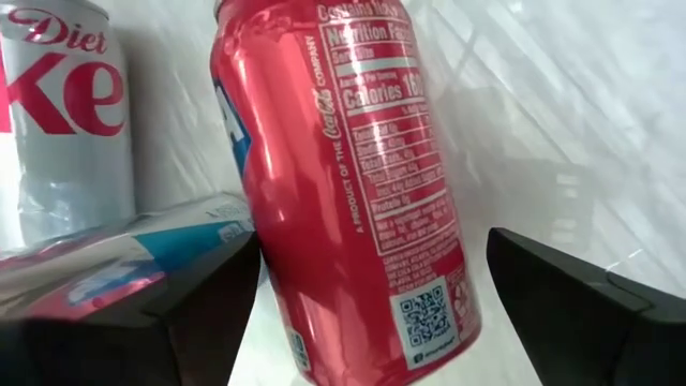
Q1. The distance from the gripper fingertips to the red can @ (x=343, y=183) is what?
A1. ~32 millimeters

